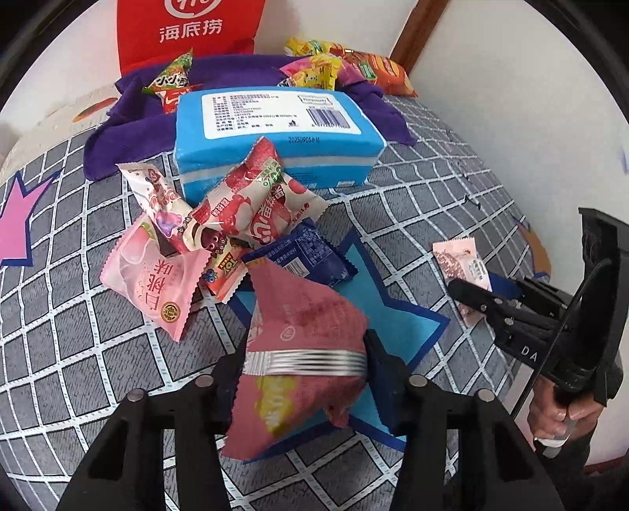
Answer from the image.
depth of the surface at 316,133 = 5.7 in
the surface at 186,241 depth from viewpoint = 5.0 in
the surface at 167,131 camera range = 6.4 in
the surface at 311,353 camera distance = 3.3 in
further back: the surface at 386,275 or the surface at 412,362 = The surface at 386,275
